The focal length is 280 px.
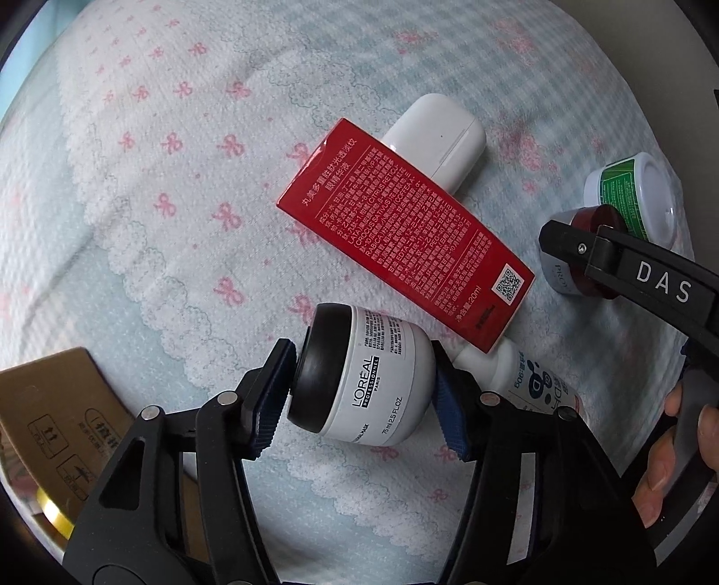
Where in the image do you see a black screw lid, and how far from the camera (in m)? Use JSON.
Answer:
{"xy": [323, 369], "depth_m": 0.083}

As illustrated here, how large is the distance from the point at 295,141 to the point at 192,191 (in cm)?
5.9

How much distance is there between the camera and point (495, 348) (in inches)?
4.39

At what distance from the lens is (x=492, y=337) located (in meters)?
0.103

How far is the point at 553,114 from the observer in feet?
0.445

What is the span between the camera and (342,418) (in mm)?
84

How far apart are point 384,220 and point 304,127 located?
74mm

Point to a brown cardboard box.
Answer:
[59,419]

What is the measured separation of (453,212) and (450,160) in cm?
3.6

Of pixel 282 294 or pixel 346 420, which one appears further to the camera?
pixel 282 294

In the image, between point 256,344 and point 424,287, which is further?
point 256,344

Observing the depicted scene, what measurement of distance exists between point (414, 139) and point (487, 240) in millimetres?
56

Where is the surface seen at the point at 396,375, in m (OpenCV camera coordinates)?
(0.012, 0.032, 0.085)

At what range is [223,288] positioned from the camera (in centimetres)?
12.6

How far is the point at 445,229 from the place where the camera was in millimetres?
96

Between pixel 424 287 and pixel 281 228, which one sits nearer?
pixel 424 287

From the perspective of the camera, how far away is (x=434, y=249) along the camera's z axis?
0.317 feet

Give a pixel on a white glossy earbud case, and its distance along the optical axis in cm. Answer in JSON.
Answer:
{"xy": [436, 135], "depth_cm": 11.4}

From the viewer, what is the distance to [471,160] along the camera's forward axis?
119 millimetres

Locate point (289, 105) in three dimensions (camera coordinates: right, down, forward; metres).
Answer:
(-0.037, -0.091, 0.124)
